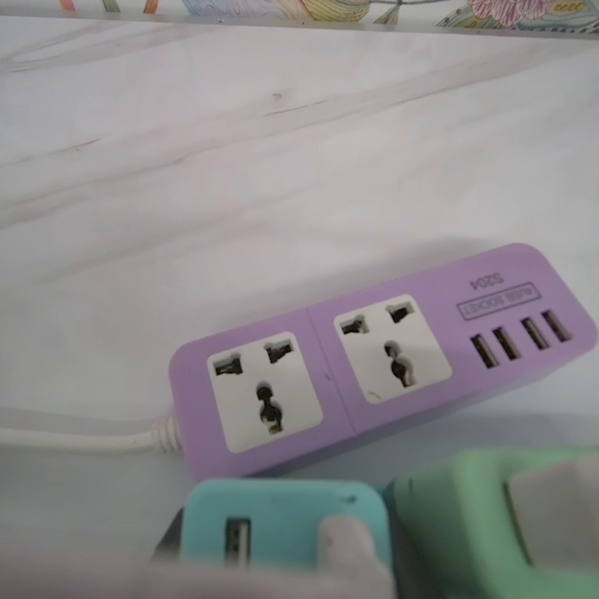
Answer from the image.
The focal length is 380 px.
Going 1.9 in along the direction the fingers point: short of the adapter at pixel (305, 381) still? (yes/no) no
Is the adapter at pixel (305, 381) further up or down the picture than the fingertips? up
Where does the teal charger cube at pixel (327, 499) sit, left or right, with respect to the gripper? right
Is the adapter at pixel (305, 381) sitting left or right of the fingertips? right
